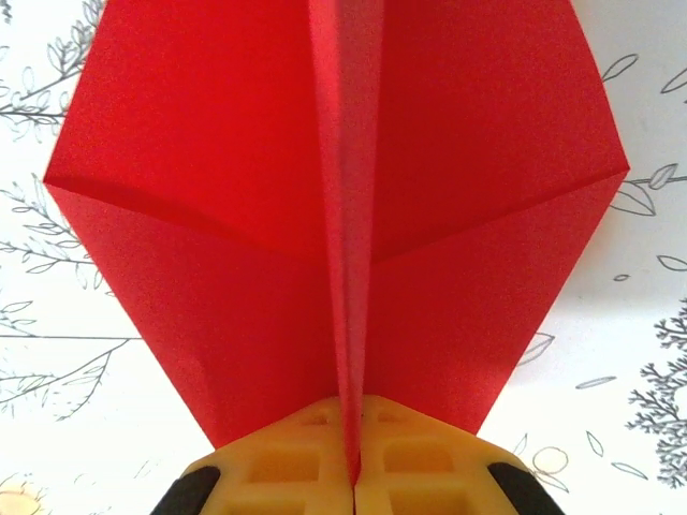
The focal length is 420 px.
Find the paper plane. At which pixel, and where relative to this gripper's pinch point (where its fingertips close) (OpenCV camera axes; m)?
[215,268], offset (-0.028, -0.033, -0.007)

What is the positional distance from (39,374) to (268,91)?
94mm

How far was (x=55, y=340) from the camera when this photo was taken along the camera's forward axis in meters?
0.105

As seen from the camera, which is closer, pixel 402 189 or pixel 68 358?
pixel 402 189

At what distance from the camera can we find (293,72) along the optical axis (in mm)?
80

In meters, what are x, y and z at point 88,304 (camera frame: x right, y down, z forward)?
(-0.063, 0.011, 0.102)

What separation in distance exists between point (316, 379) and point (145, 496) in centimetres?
6.7

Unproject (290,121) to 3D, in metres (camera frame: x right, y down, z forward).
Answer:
(-0.011, -0.026, 0.081)

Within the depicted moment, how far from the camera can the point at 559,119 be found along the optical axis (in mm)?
82

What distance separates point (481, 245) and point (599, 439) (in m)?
0.061

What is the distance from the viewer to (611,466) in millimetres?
104

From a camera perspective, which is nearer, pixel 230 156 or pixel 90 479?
pixel 230 156

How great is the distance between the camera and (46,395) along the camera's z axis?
10.9 cm

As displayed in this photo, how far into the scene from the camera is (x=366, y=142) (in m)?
0.079

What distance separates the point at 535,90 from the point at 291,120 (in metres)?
0.047

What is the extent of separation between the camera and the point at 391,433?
0.072 metres

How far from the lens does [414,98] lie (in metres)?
0.080
